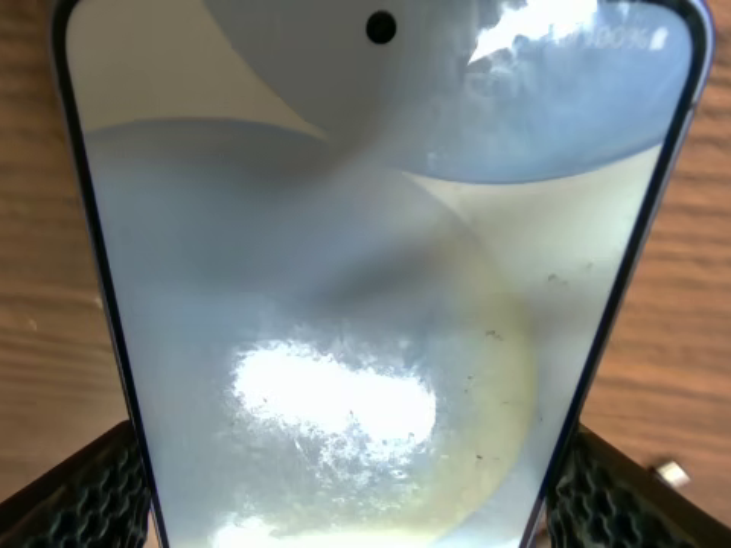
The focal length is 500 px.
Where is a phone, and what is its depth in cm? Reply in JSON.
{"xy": [375, 168], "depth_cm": 6.2}
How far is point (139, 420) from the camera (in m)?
0.081
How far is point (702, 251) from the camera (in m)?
0.130
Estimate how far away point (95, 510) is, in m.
0.067
